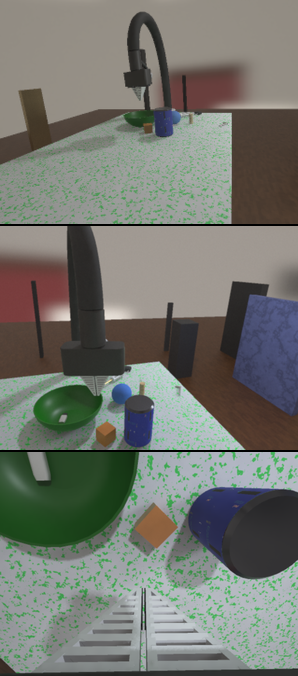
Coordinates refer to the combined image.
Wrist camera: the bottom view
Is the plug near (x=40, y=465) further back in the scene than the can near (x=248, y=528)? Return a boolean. true
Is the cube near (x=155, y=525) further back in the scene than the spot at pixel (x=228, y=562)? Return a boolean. true
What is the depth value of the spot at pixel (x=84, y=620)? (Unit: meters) Looks like 0.295 m.
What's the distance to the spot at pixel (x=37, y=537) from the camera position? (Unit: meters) Estimated at 0.181 m.
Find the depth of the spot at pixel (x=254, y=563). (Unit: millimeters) 140 mm from the camera.
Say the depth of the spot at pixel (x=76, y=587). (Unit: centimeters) Looks like 26.6 cm.
